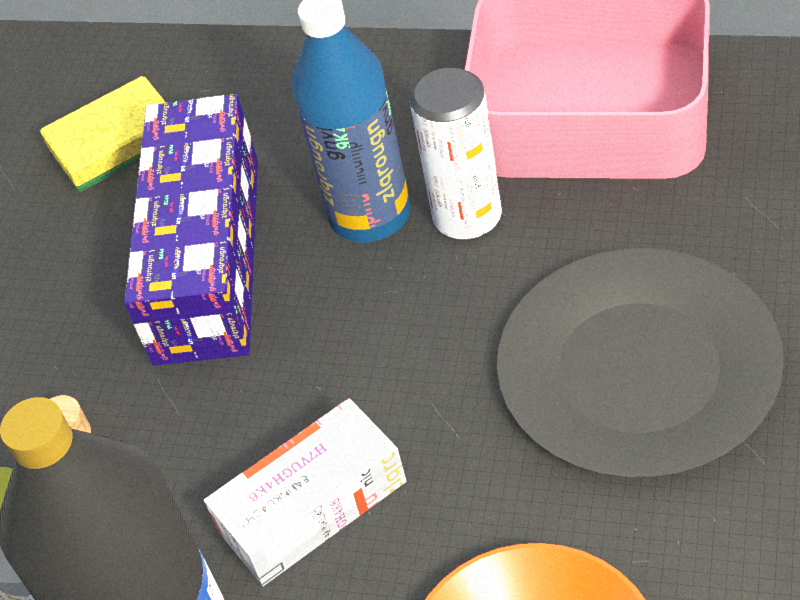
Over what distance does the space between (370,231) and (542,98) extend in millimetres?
191

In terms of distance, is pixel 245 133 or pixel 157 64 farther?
pixel 157 64

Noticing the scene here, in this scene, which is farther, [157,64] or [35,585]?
[157,64]

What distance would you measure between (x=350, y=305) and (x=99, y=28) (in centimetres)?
41.7

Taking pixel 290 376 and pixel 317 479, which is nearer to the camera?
pixel 317 479

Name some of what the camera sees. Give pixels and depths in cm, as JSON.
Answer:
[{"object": "can", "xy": [456, 152], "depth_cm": 109.7}, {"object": "box", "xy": [193, 232], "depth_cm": 111.7}]

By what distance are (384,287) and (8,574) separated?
37.2 centimetres

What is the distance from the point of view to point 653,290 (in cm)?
111.0

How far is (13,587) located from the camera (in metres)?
0.914

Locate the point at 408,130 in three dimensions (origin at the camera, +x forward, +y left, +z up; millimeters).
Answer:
(1257, -7, 137)

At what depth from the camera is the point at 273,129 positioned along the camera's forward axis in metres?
1.281

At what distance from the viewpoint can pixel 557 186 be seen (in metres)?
1.196

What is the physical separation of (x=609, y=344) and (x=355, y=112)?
9.48 inches

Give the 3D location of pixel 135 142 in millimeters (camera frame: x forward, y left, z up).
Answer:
(1265, 215, 128)

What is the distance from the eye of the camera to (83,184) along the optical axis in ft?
4.148

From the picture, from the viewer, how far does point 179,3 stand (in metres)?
2.733

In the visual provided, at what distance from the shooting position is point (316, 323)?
3.760ft

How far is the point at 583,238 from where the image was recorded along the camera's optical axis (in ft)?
3.804
